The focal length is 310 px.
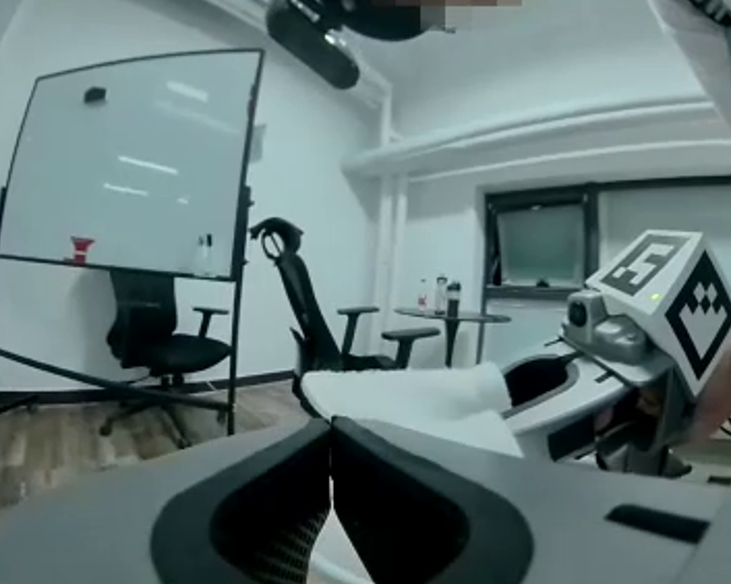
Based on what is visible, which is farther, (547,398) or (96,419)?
(96,419)

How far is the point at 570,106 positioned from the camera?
1606 millimetres

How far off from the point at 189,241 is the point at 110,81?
814mm

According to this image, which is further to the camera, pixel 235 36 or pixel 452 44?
pixel 452 44

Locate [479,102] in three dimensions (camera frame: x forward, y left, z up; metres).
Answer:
(2.414, -1.034, 1.620)

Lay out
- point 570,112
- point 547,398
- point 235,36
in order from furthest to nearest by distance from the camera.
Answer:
point 235,36
point 570,112
point 547,398

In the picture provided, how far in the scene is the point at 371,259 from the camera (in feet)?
10.846

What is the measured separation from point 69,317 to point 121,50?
66.46 inches

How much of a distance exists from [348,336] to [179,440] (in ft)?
3.358

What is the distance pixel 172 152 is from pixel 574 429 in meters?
1.218

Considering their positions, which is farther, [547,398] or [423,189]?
[423,189]

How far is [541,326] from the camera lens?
253.4cm

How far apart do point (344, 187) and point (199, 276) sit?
7.470 ft

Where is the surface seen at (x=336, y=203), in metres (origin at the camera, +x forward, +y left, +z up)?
(2.848, 0.262, 0.827)

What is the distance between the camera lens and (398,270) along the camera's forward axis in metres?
2.974

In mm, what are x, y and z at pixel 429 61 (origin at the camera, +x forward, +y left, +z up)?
(2666, -707, 2281)

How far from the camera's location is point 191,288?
1.873 metres

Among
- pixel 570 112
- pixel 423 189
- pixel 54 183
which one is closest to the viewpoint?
pixel 54 183

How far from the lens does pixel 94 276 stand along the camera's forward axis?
1377 mm

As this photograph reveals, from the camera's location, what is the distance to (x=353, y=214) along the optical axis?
3.046 m

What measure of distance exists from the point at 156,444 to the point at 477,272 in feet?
8.480

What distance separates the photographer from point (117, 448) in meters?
1.083

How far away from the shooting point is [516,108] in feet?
7.327
